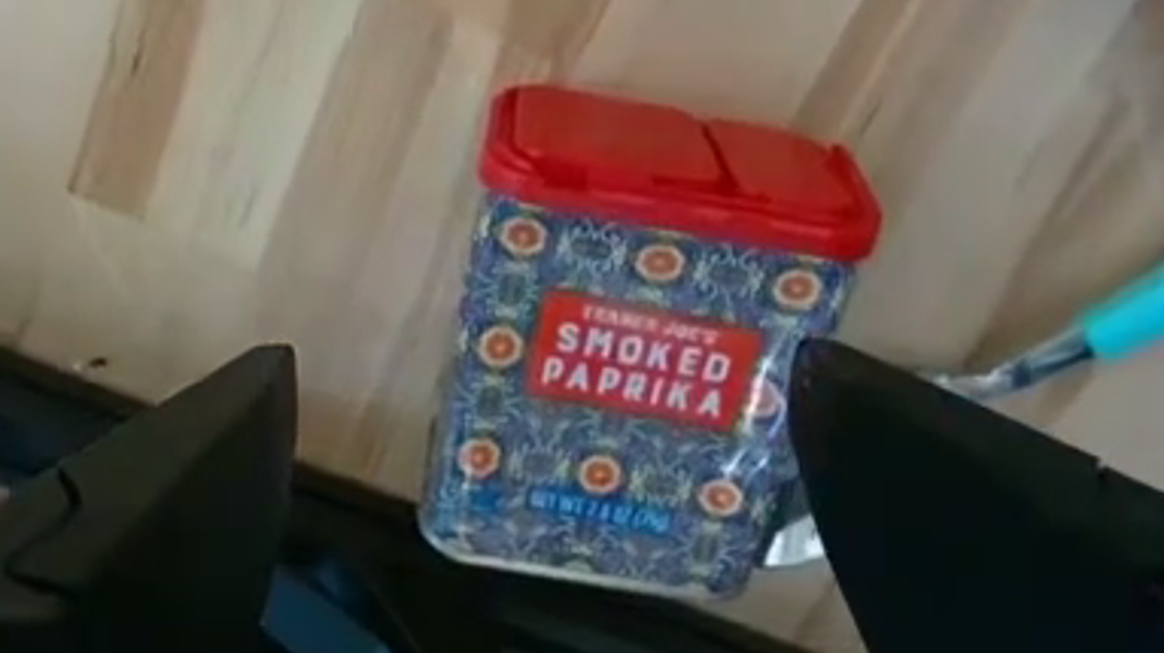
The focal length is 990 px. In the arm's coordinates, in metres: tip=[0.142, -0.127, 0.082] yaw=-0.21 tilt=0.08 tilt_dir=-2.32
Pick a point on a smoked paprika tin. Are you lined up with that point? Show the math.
Smoked paprika tin: at (673, 232)
Spot straight below the gripper: (533, 200)
Offset right in the picture ≈ 0.023 m
Offset up in the picture ≈ -0.005 m
Picture right, in the arm's axes = (cos(yaw), sin(yaw)) = (cos(-0.21), sin(-0.21)) = (0.978, -0.208)
Picture up, in the arm's axes = (-sin(yaw), cos(yaw)) = (0.208, 0.978)
Move = offset right × picture right + offset up × picture up = 0.023 × (0.978, -0.208) + (-0.005) × (0.208, 0.978) = (0.021, -0.010) m
Target = tip + move = (0.142, -0.127) + (0.021, -0.010) = (0.163, -0.137) m
Length of the move = √(0.021² + (-0.010)²) = 0.023 m
Lined up (within 0.02 m)? 0.023 ≥ 0.02, so no
